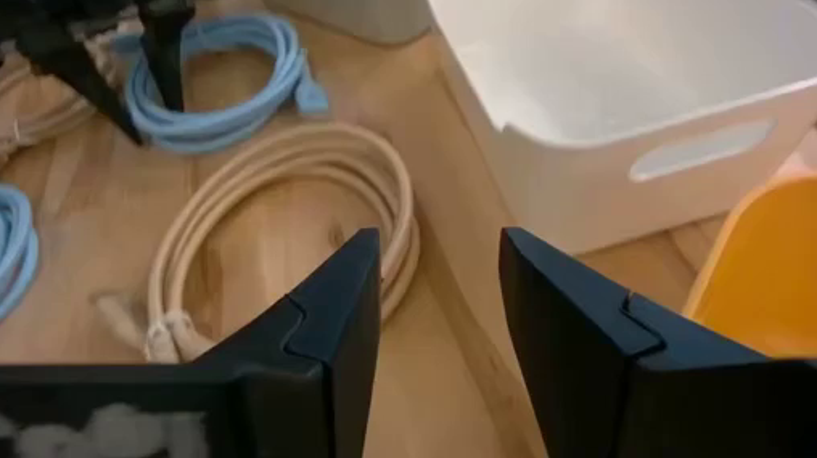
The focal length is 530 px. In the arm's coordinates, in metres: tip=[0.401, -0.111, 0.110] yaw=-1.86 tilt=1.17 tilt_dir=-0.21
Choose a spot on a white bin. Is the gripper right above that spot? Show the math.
White bin: pixel (650, 68)
Spot straight below the gripper: (494, 449)
Offset right in the picture ≈ 0.119 m
Offset up in the picture ≈ 0.202 m
Picture right, in the arm's axes = (cos(yaw), sin(yaw)) = (cos(-1.86), sin(-1.86)) = (-0.285, -0.958)
Picture up, in the arm's axes = (-sin(yaw), cos(yaw)) = (0.958, -0.285)
Move = offset right × picture right + offset up × picture up = 0.119 × (-0.285, -0.958) + 0.202 × (0.958, -0.285) = (0.160, -0.172) m
New position = tip + move = (0.401, -0.111) + (0.160, -0.172) = (0.561, -0.283) m
Length of the move = √(0.160² + (-0.172)²) = 0.235 m
Lined up (within 0.02 m)? 0.235 ≥ 0.02, so no
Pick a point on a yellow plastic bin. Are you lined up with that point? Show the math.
Yellow plastic bin: pixel (808, 285)
Spot straight below the gripper: (494, 449)
Offset right in the picture ≈ 0.120 m
Offset up in the picture ≈ 0.040 m
Picture right, in the arm's axes = (cos(yaw), sin(yaw)) = (cos(-1.86), sin(-1.86)) = (-0.285, -0.958)
Picture up, in the arm's axes = (-sin(yaw), cos(yaw)) = (0.958, -0.285)
Move = offset right × picture right + offset up × picture up = 0.120 × (-0.285, -0.958) + 0.040 × (0.958, -0.285) = (0.004, -0.126) m
New position = tip + move = (0.401, -0.111) + (0.004, -0.126) = (0.405, -0.237) m
Length of the move = √(0.004² + (-0.126)²) = 0.126 m
Lined up (within 0.02 m)? 0.126 ≥ 0.02, so no
